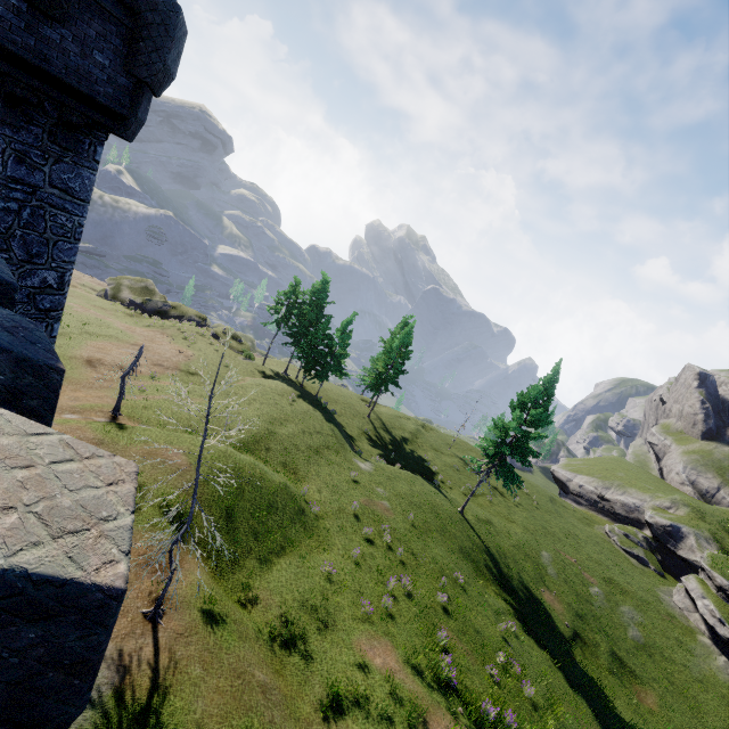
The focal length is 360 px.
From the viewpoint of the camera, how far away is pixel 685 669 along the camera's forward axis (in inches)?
1113

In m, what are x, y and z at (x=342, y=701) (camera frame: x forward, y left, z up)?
(12.41, 0.76, -11.46)

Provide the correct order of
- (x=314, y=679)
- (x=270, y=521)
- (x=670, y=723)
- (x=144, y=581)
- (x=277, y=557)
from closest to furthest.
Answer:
(x=144, y=581) → (x=314, y=679) → (x=277, y=557) → (x=270, y=521) → (x=670, y=723)

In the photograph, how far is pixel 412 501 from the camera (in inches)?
1133

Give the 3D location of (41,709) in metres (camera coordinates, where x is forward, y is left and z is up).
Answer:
(2.48, 2.20, -2.34)

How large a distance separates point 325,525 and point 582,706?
17.0 m

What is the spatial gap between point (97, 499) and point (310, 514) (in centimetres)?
2009

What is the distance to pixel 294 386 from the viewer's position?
3925 cm

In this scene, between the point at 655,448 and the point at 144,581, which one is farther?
the point at 655,448

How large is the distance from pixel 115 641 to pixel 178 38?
15.7m

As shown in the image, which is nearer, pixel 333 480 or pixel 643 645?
pixel 333 480

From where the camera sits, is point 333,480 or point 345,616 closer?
point 345,616

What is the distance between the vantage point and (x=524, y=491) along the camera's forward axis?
1775 inches

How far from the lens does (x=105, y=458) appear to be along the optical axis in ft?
10.5

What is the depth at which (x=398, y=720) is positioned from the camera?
487 inches

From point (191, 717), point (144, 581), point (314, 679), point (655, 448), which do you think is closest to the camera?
point (191, 717)

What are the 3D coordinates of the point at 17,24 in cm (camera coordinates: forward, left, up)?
(674, 642, 629)

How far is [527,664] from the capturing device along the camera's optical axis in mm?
20250

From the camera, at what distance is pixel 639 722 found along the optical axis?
71.9 feet

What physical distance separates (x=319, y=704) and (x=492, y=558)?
68.2ft

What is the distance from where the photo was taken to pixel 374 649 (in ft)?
48.3

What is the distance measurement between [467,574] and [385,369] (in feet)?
77.6

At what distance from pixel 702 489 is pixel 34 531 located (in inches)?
2952
